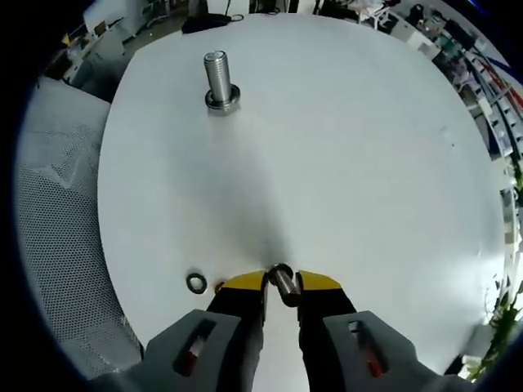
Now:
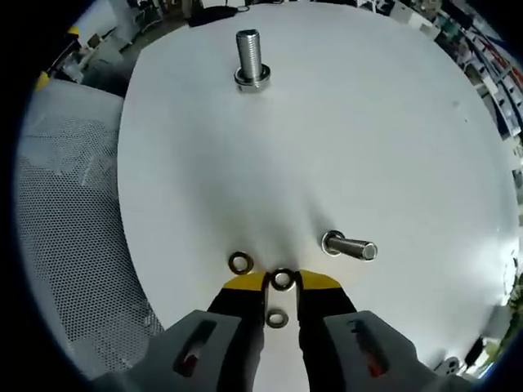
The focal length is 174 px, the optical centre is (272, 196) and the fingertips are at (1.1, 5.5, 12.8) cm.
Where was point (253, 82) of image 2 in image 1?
[222, 106]
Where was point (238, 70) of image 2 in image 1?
[208, 92]
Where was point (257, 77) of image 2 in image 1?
[225, 101]
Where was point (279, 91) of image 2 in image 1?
[248, 113]
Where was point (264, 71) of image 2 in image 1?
[233, 93]
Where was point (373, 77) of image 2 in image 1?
[354, 99]
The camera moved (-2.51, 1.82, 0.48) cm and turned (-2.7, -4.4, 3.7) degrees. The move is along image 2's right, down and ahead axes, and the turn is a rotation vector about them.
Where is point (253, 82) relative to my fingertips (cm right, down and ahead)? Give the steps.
In image 1: (222, 106)
Lens distortion: too large to triangulate
Depth by eye ≈ 14.0 cm
Right of the camera ≈ -1.8 cm
Down from the camera ≈ -11.0 cm
From the fingertips = (right, down, depth) − fingertips = (-1.8, -11.0, 14.0) − (1.1, 5.5, 12.8) = (-2.9, -16.5, 1.2) cm
Between the fingers? no
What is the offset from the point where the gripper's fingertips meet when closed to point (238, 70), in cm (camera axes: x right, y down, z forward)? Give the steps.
In image 1: (208, 92)
Lens distortion: too large to triangulate
Depth by eye ≈ 14.0 cm
Right of the camera ≈ -3.5 cm
Down from the camera ≈ -12.9 cm
From the fingertips = (right, down, depth) − fingertips = (-3.5, -12.9, 14.0) − (1.1, 5.5, 12.8) = (-4.6, -18.4, 1.2) cm
Between the fingers? no
